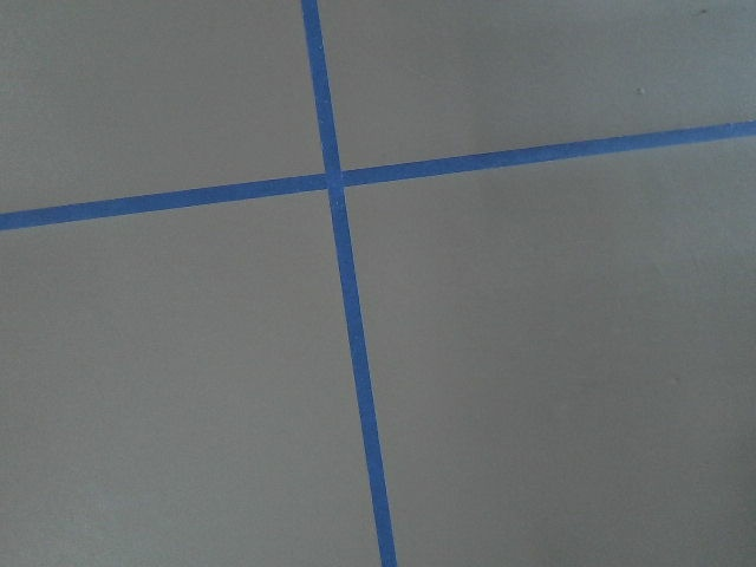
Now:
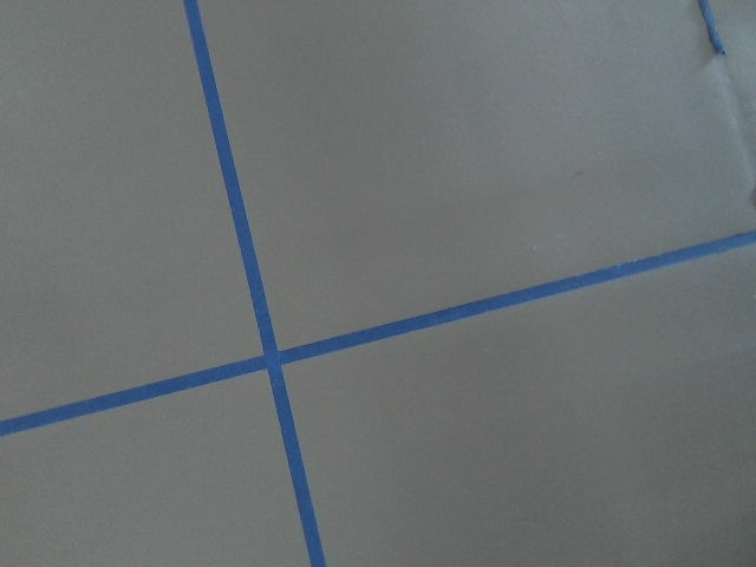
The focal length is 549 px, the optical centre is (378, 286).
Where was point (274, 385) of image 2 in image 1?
[334, 207]
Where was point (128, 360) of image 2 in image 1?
[172, 160]
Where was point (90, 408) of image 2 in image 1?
[127, 207]
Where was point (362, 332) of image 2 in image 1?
[437, 161]
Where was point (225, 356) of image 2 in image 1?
[282, 168]
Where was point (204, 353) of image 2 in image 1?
[259, 163]
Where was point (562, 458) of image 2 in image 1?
[638, 327]
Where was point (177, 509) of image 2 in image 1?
[217, 330]
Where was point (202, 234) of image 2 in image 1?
[267, 23]
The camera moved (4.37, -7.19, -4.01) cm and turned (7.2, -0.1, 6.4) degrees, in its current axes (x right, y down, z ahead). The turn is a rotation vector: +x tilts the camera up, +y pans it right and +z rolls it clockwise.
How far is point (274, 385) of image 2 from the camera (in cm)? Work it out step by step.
In image 1: (334, 207)
Lens distortion: small
Corrected for the turn = (334, 207) rotated by (-7.2, 0.1, -6.4) degrees = (331, 282)
Shift in y = 282 - 385 = -103 px
Pixels from centre = 282 - 286 = -4 px
Depth = (focal length * move down - pixels from centre * move ahead) / shift = (549 * (-7.19) - (-4) * (-4.01)) / (-103) = (-3947.31 - 16.04) / (-103) = -3963.35 / (-103) = 38.5 cm
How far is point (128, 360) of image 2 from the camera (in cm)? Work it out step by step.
In image 1: (172, 160)
Lens distortion: small
Corrected for the turn = (172, 160) rotated by (-7.2, 0.1, -6.4) degrees = (168, 254)
Shift in y = 254 - 360 = -106 px
Pixels from centre = 254 - 286 = -32 px
Depth = (focal length * move down - pixels from centre * move ahead) / shift = (549 * (-7.19) - (-32) * (-4.01)) / (-106) = (-3947.31 - 128.32) / (-106) = -4075.63 / (-106) = 38.4 cm
